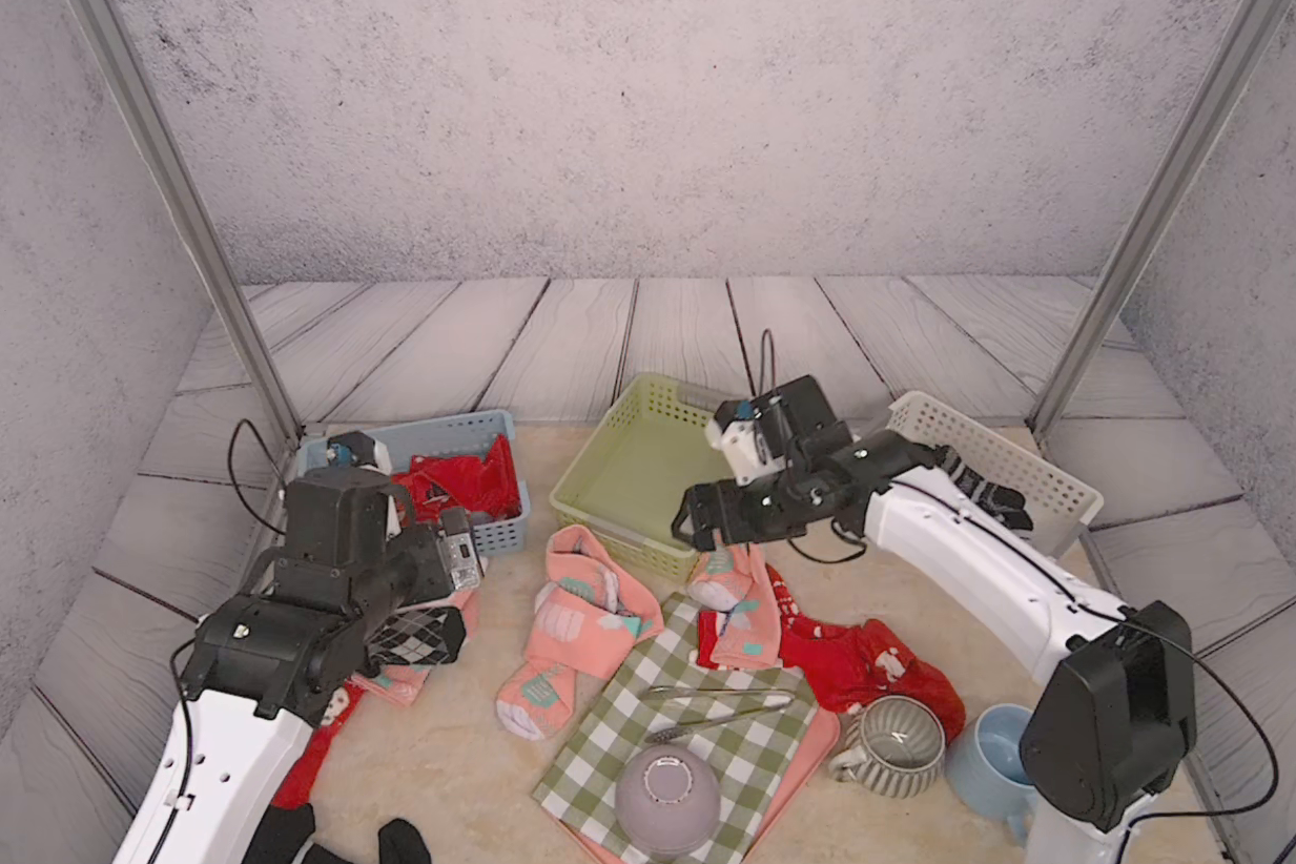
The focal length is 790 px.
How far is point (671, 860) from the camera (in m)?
0.82
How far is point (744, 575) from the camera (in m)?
1.02
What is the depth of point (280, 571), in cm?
51.8
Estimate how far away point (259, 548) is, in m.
1.14
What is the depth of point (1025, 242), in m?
1.04
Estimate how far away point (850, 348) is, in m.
1.17
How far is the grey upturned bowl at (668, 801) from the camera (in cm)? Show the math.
Opposite edges: (614, 801), (723, 801)
Real span: about 11.5 cm
Span in pixels = 723 - 614 = 109 px
Distance = focal length * real span / span in pixels = 790 * 11.5 / 109 = 83.3 cm
